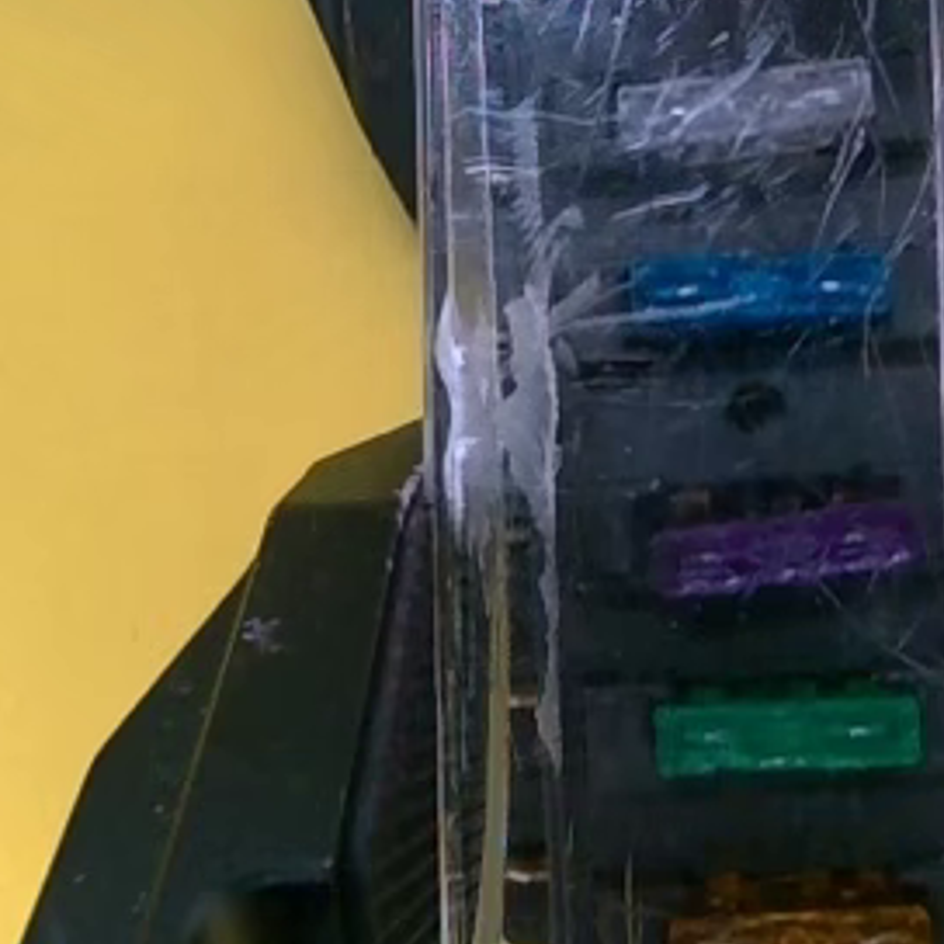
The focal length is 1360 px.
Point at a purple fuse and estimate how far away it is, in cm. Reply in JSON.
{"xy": [786, 543], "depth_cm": 9.0}
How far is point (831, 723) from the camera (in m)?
0.089
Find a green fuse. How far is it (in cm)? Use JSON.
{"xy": [786, 734], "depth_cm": 8.9}
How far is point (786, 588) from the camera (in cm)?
9.0
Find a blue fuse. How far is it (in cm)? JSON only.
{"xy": [758, 286], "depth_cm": 9.0}
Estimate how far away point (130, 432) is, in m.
0.133
